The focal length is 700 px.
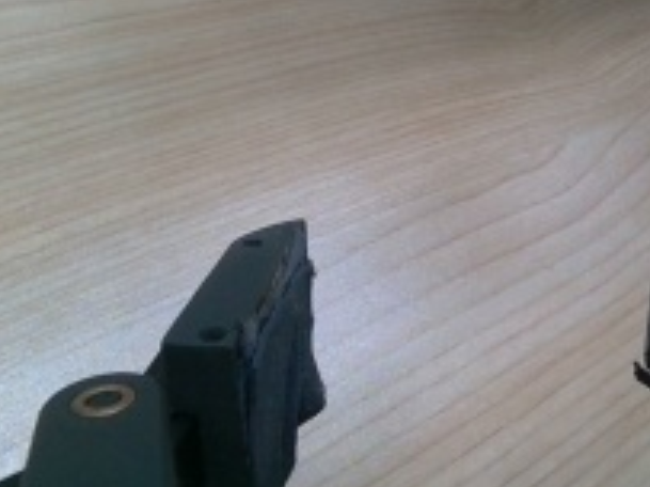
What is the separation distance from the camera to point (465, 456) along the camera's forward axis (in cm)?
15.2

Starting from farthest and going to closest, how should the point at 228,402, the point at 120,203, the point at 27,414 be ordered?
the point at 120,203 → the point at 27,414 → the point at 228,402

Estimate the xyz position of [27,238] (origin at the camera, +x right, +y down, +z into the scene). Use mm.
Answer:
(-62, -1, 156)

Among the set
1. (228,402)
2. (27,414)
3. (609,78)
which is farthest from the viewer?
(609,78)

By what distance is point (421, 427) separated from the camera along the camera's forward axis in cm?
15.3

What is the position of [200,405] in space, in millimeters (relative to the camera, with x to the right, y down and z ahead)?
(-13, 17, 74)

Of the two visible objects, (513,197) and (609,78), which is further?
(609,78)

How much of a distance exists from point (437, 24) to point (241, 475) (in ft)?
0.551

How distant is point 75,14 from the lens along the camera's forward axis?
184 mm

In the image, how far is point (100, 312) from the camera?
15.1cm

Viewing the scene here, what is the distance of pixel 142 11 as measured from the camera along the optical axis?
189mm

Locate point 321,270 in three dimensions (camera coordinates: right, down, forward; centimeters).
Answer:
(0.0, 0.6, 16.5)

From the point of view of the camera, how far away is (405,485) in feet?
0.481

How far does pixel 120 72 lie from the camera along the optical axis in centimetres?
17.9

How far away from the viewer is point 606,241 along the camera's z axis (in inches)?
7.33

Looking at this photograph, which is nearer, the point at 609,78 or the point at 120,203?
the point at 120,203

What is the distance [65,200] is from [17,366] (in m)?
0.038

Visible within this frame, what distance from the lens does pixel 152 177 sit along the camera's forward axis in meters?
0.168

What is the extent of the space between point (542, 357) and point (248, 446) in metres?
0.111

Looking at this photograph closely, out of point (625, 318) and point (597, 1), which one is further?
point (597, 1)

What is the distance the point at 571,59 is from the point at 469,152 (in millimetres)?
57

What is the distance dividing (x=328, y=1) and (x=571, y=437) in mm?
137
